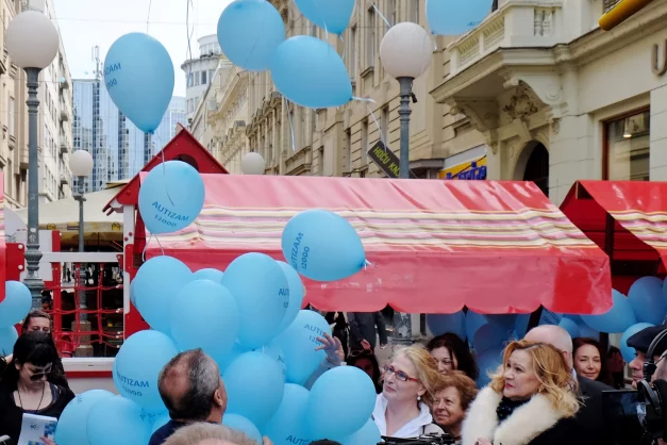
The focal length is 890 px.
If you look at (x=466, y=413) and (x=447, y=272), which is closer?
(x=466, y=413)

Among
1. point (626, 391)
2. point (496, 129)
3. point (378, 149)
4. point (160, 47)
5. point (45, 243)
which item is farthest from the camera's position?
point (496, 129)

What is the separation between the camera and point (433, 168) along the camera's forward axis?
2007 cm

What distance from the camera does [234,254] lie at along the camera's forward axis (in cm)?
617

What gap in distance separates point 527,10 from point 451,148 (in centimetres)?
609

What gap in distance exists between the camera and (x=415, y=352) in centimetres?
472

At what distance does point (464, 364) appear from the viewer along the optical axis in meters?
5.81

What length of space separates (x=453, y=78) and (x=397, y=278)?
1005 cm

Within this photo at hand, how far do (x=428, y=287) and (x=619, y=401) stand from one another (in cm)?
421

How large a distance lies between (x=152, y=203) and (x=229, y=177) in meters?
2.68

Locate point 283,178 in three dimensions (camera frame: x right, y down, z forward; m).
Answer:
(-0.41, -0.36, 7.32)

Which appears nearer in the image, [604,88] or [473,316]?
[473,316]

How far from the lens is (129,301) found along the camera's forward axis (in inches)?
293

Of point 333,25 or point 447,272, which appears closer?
point 333,25

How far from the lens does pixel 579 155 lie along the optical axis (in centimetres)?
1385

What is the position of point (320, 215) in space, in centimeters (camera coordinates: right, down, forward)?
(-7, -4, 463)

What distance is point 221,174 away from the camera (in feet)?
24.9

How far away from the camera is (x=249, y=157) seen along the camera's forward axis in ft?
65.4

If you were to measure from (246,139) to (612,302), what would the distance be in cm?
4143

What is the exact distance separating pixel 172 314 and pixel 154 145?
7.74ft

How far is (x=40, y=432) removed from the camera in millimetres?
3869

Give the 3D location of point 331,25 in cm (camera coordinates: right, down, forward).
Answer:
(-1, -112, 504)

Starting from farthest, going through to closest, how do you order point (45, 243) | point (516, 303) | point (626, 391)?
1. point (45, 243)
2. point (516, 303)
3. point (626, 391)
